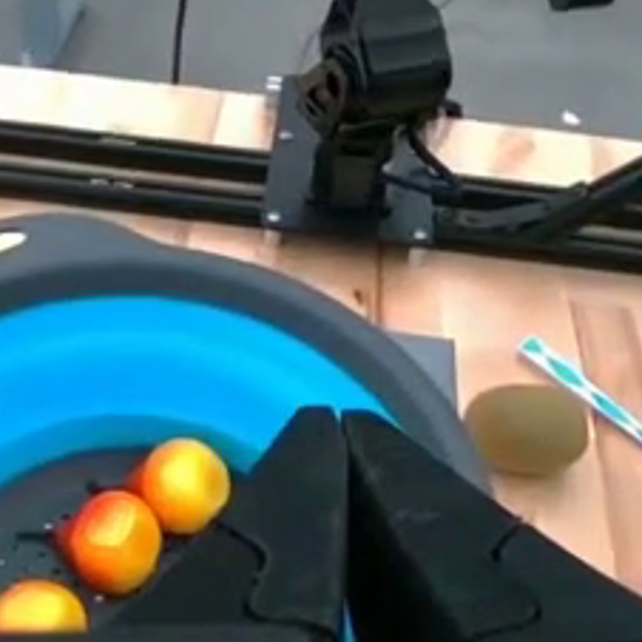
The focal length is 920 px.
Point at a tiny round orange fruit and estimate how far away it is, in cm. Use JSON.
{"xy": [183, 475], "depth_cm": 30.9}
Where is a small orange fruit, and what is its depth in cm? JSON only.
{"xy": [38, 606], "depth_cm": 26.4}
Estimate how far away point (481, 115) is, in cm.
240.2
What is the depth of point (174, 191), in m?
0.696
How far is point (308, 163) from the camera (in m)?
0.711
